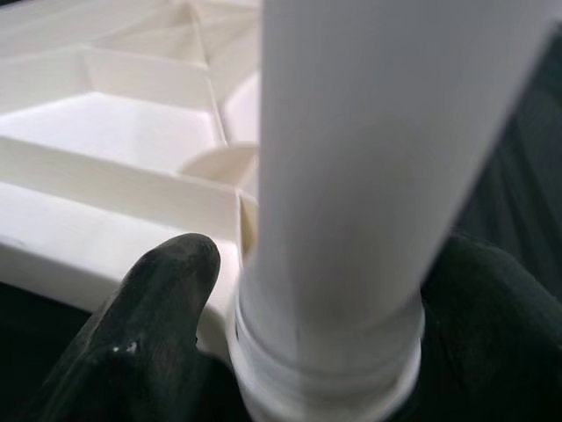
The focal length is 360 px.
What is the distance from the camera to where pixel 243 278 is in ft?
0.289

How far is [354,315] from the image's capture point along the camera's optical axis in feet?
0.227

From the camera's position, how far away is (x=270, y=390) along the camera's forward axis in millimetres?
79

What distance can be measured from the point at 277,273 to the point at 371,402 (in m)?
0.036

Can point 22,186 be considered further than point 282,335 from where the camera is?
Yes

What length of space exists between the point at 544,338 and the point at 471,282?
15mm

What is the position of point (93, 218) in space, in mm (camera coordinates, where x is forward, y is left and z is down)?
(172, 91, 6)

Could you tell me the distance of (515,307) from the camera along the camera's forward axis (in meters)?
0.062

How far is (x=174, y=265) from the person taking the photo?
7.2cm

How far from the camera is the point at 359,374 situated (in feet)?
0.239

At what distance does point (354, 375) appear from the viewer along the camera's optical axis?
0.238ft

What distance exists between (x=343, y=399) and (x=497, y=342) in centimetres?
3.3

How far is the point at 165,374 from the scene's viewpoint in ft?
0.200

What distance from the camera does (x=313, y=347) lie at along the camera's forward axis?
0.237 ft

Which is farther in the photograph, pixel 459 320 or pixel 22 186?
pixel 22 186

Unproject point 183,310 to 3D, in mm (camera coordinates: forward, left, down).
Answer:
(69, 19, 20)

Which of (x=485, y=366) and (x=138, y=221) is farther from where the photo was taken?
(x=138, y=221)

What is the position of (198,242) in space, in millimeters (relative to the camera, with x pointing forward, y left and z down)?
(85, 20, 8)

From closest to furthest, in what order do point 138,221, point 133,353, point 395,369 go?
1. point 133,353
2. point 395,369
3. point 138,221

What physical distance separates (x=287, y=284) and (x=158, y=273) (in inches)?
1.00

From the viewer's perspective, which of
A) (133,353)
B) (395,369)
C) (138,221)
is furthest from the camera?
(138,221)

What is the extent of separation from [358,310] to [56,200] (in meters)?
0.170

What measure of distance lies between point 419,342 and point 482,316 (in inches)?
0.83
